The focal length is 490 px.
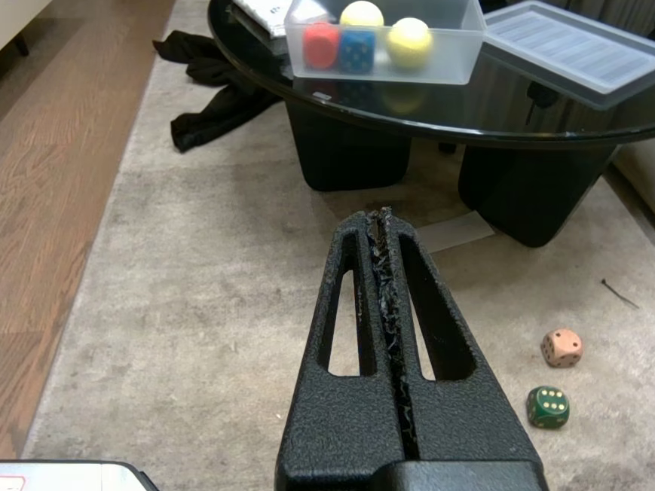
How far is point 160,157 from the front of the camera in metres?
1.245

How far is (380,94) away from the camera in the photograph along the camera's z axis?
0.637 metres

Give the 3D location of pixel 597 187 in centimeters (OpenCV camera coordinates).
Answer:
(63.4, -13.8, 115.2)

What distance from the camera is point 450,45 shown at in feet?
1.991

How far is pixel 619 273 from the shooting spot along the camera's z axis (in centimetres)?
96.5

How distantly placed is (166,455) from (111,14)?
6.045 feet

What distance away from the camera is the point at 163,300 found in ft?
3.014

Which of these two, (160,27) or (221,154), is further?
(160,27)

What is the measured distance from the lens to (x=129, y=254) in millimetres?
1007

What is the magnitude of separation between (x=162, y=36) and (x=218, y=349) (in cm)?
139.0

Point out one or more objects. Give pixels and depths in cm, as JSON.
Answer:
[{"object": "rug", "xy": [220, 336], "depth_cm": 86.2}, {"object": "red die", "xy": [320, 44], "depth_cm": 62.7}, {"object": "blue die", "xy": [357, 49], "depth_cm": 62.6}]

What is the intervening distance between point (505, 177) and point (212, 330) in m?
0.618

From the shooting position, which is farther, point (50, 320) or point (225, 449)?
point (50, 320)

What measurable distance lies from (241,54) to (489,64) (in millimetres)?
362

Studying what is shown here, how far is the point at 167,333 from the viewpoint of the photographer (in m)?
0.868

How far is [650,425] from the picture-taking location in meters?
0.749

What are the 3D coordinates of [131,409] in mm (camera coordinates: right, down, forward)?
(-306, 256, 769)
